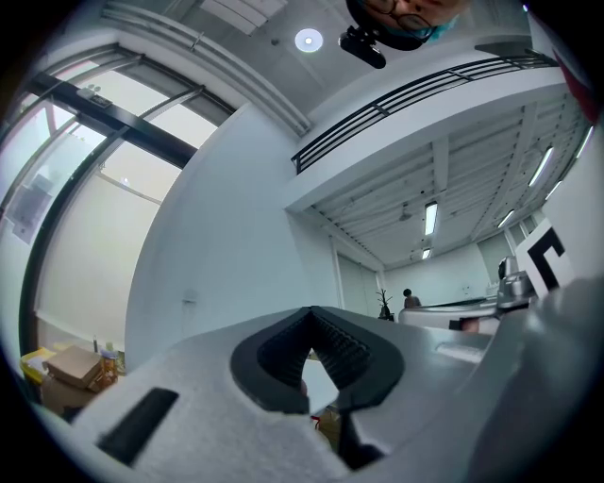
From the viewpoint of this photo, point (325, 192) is 156 centimetres away.
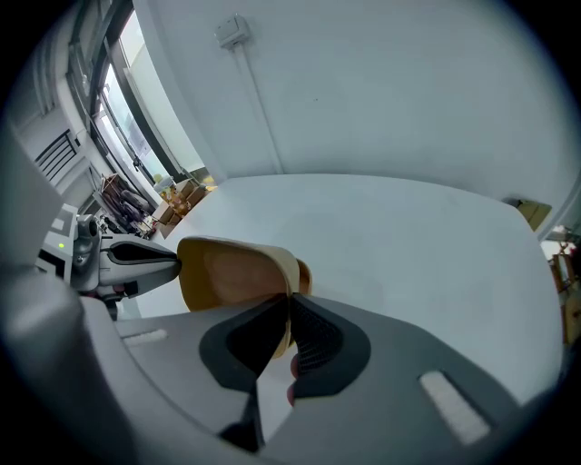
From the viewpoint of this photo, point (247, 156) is 50 centimetres away.
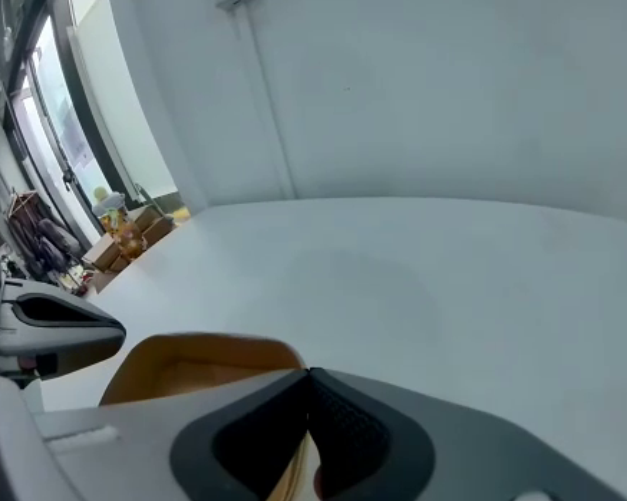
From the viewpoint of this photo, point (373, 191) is 47 centimetres away.
